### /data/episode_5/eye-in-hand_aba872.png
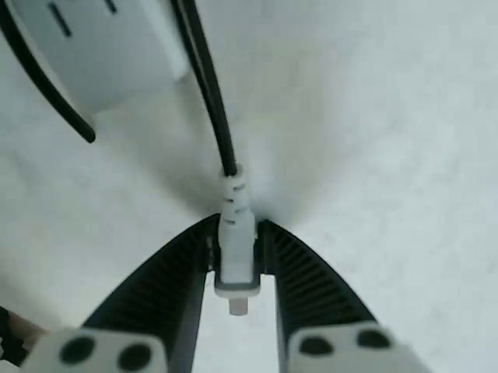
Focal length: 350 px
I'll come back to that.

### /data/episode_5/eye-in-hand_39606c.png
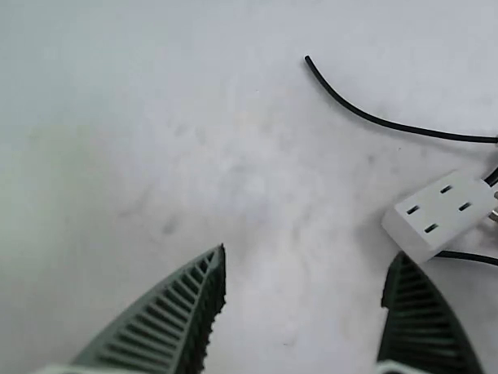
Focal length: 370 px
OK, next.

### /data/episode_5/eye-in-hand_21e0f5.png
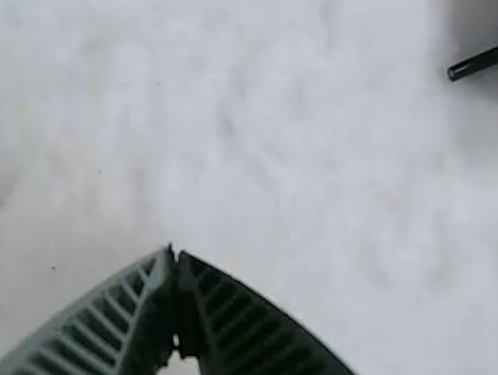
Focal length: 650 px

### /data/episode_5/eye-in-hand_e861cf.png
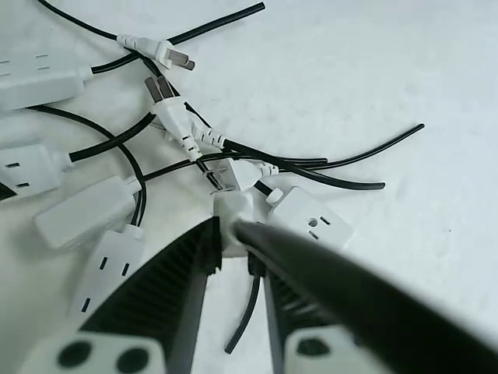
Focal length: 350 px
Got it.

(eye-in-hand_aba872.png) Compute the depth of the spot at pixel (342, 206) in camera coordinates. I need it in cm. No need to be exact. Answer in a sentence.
The spot at pixel (342, 206) lies at roughly 11 centimetres from the camera.

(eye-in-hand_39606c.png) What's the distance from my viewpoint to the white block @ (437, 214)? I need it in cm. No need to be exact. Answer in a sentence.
The distance from the camera to the white block @ (437, 214) is 17 centimetres.

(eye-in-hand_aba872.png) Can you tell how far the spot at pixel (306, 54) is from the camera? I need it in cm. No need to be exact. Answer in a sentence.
Relative to the camera, the spot at pixel (306, 54) sits at a depth of 9 centimetres.

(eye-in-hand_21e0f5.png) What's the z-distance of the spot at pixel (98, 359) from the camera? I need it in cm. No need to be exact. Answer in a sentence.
Seen from the camera, the spot at pixel (98, 359) lies at a depth of 10 centimetres.

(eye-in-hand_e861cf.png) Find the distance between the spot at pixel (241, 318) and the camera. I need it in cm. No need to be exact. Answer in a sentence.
The camera depth at the spot at pixel (241, 318) is 21 centimetres.

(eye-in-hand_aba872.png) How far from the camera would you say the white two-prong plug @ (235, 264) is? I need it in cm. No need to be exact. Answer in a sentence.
The camera depth at the white two-prong plug @ (235, 264) is 12 centimetres.

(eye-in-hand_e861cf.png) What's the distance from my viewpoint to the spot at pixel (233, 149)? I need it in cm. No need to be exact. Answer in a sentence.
The distance between the lens and the spot at pixel (233, 149) is 23 centimetres.

